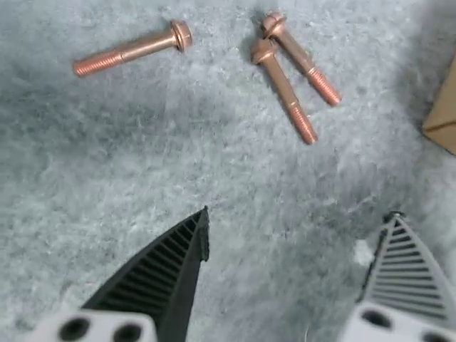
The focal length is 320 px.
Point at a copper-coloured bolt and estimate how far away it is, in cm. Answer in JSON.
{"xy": [273, 25], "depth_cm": 21.4}
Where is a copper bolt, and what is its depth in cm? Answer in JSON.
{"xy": [178, 37], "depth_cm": 20.2}
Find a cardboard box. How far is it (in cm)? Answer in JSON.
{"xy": [439, 128], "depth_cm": 21.9}
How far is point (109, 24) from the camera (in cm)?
21.0
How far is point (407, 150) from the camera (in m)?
0.23
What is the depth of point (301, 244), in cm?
21.1
